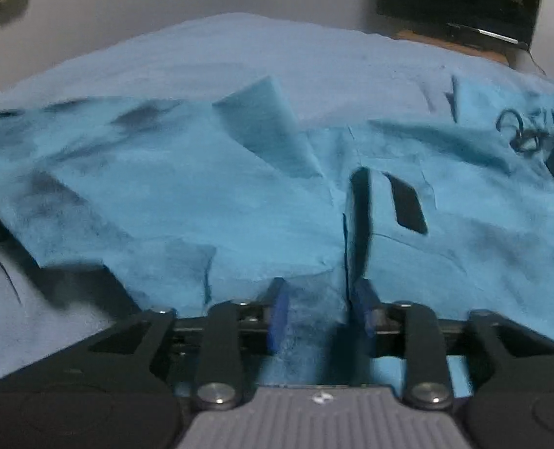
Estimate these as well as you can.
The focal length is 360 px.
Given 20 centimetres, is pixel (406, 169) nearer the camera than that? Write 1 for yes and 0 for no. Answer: 0
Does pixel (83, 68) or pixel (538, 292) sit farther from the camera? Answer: Pixel (83, 68)
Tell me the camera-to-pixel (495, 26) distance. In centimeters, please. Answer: About 132.2 centimetres
